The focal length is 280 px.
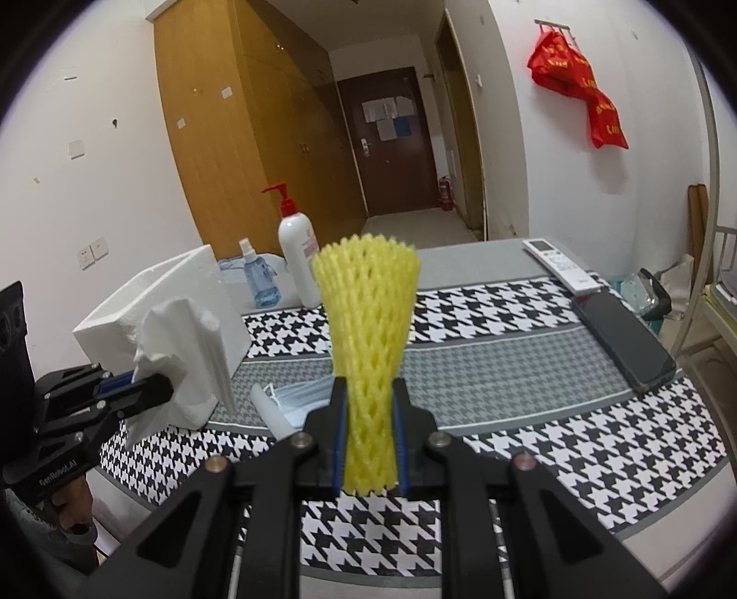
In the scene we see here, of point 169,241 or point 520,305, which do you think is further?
point 169,241

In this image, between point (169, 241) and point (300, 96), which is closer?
point (169, 241)

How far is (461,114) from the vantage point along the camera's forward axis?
204.2 cm

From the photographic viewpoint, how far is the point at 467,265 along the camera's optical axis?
1.492 ft

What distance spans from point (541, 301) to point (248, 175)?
1.49 metres

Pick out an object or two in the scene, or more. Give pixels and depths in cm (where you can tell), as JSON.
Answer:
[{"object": "yellow foam net sleeve", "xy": [369, 323]}, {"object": "table", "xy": [534, 407], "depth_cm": 21.0}, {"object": "white foam box", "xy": [201, 282], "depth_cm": 29.8}, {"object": "pump bottle", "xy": [300, 258], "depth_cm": 40.0}, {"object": "white foam roll", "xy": [272, 413], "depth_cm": 25.3}, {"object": "phone", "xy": [622, 341]}]

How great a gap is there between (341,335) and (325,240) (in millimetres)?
2112

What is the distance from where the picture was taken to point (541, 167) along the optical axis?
983mm

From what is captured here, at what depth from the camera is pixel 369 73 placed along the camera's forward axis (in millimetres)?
2686

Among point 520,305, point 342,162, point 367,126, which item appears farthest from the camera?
point 367,126

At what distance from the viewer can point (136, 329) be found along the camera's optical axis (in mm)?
198

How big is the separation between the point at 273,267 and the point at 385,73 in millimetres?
3195

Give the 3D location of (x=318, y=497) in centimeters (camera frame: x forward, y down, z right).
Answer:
(6.3, 4.9, -1.4)

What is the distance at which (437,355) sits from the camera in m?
0.30

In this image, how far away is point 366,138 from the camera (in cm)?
323.6

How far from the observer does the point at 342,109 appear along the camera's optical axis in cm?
302.2

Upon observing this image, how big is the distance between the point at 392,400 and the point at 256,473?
5.6 centimetres

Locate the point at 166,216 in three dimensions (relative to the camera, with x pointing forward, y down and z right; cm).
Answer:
(122.4, -54.8, -115.1)
